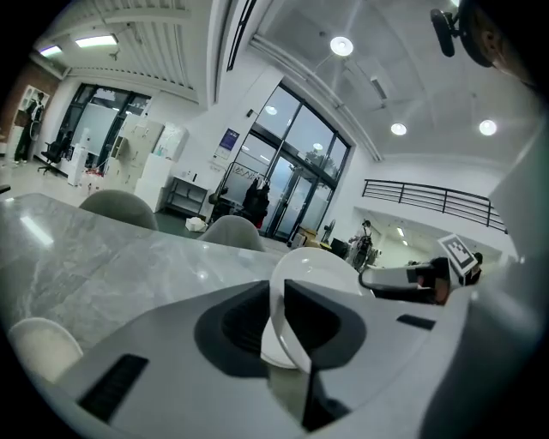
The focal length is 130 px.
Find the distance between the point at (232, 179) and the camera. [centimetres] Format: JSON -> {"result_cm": 290.3}
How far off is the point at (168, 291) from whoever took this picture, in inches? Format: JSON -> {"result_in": 6.4}
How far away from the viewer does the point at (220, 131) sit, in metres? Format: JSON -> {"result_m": 2.393}
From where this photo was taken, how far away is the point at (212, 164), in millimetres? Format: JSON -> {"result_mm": 2511}
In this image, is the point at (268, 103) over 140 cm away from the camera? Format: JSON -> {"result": true}
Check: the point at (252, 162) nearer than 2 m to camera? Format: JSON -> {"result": false}
